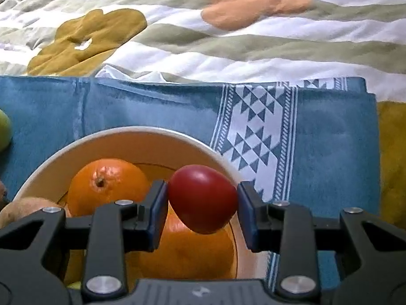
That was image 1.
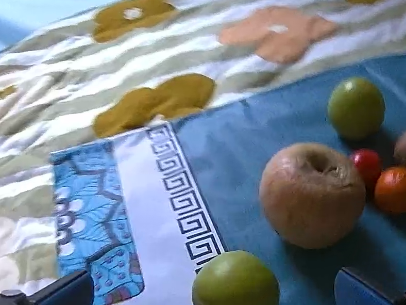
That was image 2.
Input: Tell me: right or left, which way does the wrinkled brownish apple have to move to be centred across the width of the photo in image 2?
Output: Left.
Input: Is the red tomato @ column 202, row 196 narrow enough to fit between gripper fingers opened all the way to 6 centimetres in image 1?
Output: Yep.
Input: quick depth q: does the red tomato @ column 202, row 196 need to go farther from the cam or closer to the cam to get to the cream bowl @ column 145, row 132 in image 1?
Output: Farther.
